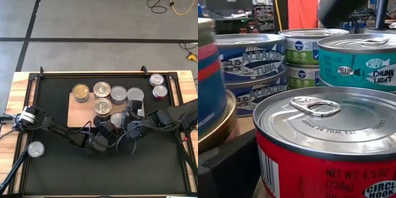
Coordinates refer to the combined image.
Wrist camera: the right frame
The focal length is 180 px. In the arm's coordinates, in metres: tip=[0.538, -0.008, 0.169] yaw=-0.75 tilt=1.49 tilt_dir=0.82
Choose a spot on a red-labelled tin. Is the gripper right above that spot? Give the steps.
Red-labelled tin: pixel (344, 143)
Spot straight below the gripper: (339, 131)
Error right in the image ≈ -0.003 m
Error up in the image ≈ -0.038 m
Image right, in the arm's axes = (cos(yaw), sin(yaw)) = (cos(-0.75), sin(-0.75)) = (0.732, -0.682)
Image up, in the arm's axes = (-sin(yaw), cos(yaw)) = (0.682, 0.732)
Move = error right × image right + error up × image up = -0.003 × (0.732, -0.682) + (-0.038) × (0.682, 0.732) = (-0.028, -0.026) m
Target = tip + move = (0.538, -0.008) + (-0.028, -0.026) = (0.510, -0.034) m
Distance to move = √((-0.028)² + (-0.026)²) = 0.038 m
Lined up (within 0.02 m)? 0.038 ≥ 0.02, so no
